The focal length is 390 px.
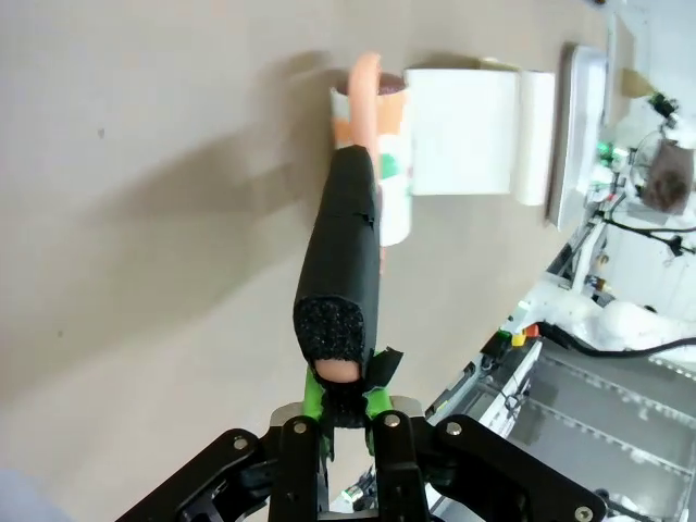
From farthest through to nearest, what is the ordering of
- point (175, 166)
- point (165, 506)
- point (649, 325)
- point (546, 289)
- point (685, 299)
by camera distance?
point (685, 299) → point (546, 289) → point (649, 325) → point (175, 166) → point (165, 506)

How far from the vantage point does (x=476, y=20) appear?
0.30 metres

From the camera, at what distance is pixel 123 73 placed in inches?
5.18

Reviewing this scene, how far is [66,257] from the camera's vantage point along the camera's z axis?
143 millimetres

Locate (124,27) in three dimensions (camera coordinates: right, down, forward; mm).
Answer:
(-99, -107, 122)

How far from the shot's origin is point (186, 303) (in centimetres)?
20.2

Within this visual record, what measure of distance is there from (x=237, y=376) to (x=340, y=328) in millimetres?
165

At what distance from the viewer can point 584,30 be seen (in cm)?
57.4

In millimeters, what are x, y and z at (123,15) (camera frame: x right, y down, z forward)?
(-99, -112, 118)

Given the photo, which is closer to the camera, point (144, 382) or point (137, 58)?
point (137, 58)

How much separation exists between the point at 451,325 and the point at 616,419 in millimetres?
3689

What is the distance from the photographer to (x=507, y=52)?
365 millimetres

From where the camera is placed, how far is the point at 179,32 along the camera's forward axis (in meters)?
0.14

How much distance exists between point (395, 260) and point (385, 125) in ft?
0.50

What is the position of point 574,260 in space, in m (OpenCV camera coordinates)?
(1.438, -0.130, 2.315)

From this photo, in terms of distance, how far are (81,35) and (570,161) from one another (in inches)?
32.76

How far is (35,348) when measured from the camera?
0.462 ft

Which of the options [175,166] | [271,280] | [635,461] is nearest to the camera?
[175,166]

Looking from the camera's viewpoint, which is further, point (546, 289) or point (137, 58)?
point (546, 289)

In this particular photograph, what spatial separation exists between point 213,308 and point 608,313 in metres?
0.97

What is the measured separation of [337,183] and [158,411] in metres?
0.17

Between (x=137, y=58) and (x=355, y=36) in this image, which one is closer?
(x=137, y=58)

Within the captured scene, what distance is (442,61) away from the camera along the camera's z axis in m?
0.29
